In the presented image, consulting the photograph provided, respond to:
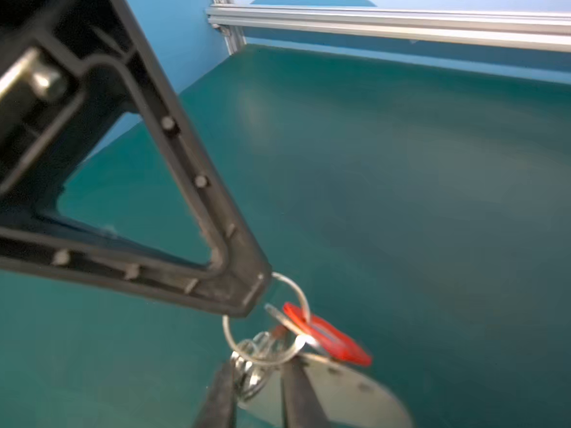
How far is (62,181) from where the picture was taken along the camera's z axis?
74 millimetres

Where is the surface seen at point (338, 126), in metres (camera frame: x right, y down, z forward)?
(0.075, -0.121, 0.476)

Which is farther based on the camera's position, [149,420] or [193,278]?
[149,420]

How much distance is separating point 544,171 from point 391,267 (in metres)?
0.191

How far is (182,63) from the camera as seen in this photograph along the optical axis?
0.660 metres

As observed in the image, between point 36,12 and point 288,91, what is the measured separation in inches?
21.24

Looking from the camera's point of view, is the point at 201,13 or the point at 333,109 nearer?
the point at 333,109

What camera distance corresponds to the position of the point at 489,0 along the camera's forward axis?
428 mm

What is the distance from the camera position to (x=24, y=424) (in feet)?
0.955

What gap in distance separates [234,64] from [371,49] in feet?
0.951

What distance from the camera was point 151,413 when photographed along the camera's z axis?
279 millimetres

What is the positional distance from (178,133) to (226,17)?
71.2 cm

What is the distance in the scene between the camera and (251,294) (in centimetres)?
8.6

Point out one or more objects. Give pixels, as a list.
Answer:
- flat grey holed plate (341,400)
- keyring (260,359)

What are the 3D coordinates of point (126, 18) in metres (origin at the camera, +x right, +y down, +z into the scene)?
(-0.033, -0.038, 0.062)

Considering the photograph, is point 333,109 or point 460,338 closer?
point 460,338

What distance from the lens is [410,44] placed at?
0.522 m

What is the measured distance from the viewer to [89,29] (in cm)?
6.5
